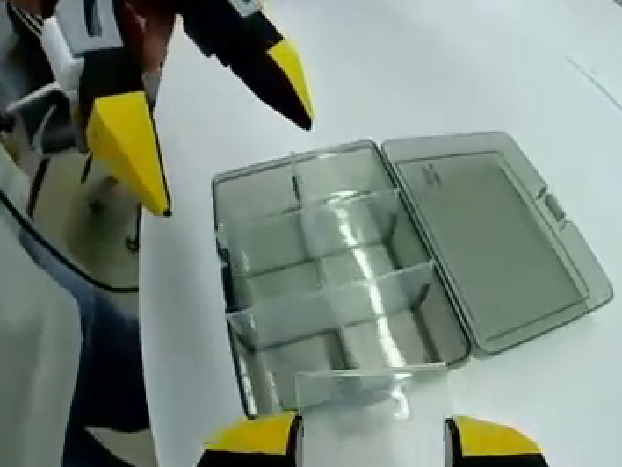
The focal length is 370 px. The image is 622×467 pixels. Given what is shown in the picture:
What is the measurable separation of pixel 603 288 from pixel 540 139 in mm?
185

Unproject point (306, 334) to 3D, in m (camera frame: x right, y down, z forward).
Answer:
(-0.003, 0.061, 0.221)

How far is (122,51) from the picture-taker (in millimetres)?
114

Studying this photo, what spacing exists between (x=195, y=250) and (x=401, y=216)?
0.153 m

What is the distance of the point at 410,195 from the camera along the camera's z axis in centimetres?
24.8

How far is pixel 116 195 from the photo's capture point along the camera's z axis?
1.393 m

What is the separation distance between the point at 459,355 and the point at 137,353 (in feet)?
1.186

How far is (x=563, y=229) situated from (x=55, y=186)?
6.424ft

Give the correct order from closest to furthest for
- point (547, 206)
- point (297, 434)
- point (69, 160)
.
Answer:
point (297, 434)
point (547, 206)
point (69, 160)

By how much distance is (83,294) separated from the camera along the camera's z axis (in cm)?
31.1

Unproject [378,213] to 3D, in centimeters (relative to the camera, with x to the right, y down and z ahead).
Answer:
(4.3, -1.3, 23.3)

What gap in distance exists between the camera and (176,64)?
1.509 feet

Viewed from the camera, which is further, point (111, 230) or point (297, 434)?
point (111, 230)

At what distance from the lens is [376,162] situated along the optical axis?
25.7cm

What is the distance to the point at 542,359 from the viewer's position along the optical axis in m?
0.196

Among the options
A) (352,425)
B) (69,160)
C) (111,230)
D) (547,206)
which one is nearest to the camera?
(352,425)

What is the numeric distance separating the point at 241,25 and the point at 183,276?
0.576ft

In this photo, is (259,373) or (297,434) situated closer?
(297,434)

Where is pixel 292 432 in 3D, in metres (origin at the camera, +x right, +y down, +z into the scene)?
(-0.006, 0.054, 0.091)

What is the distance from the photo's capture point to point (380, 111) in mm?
347

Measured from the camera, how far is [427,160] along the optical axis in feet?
0.875

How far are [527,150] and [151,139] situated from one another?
0.322 m

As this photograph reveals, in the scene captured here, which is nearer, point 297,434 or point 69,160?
point 297,434
